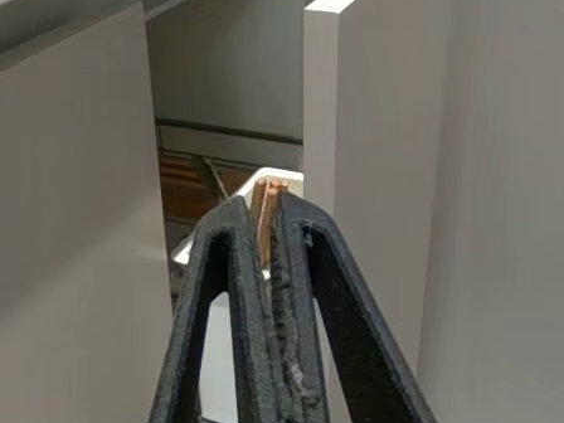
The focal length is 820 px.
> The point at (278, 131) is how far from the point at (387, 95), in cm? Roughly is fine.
Roughly 27cm.
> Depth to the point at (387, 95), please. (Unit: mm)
Roughly 560mm from the viewpoint.
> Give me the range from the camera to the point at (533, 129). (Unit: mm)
Somewhere near 794mm.
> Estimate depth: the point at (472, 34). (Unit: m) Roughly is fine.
It's roughly 0.77m from the lens.
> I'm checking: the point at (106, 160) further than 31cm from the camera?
Yep.
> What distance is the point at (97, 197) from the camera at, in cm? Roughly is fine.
I'd say 46cm.
